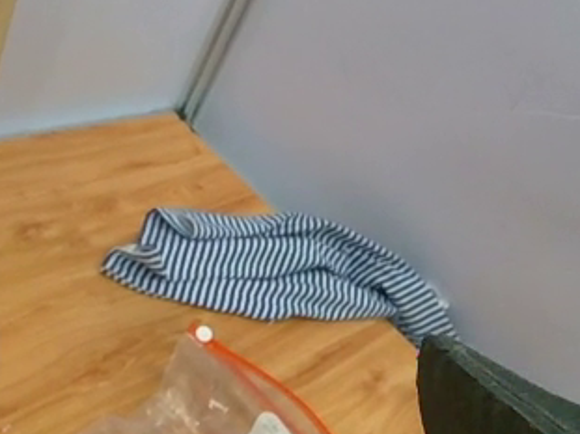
[INFO] camera range to pixel (250, 67): 1092 mm
[INFO] depth at pixel (237, 107): 1121 mm
[INFO] depth reading for pixel (278, 146): 1094 mm
[INFO] camera-to-pixel (577, 418) distance: 99 mm
[INFO] shallower of pixel (297, 259) and pixel (278, 66): Pixel (297, 259)
[INFO] pixel (278, 146) to pixel (237, 107) straight line: 93 mm
[INFO] pixel (556, 406) camera distance: 103 mm
[INFO] distance pixel (577, 418) to pixel (297, 259): 826 mm
